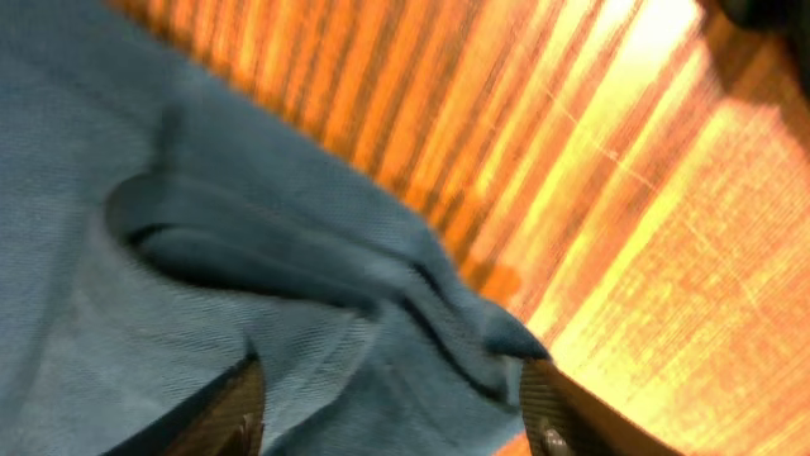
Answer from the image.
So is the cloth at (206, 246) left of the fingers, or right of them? left
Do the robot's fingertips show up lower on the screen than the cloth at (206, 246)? yes
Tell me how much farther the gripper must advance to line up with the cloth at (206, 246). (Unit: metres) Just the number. 0.023
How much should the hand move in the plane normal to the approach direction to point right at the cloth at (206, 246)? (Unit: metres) left 0.051 and up 0.022
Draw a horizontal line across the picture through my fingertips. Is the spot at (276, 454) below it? yes
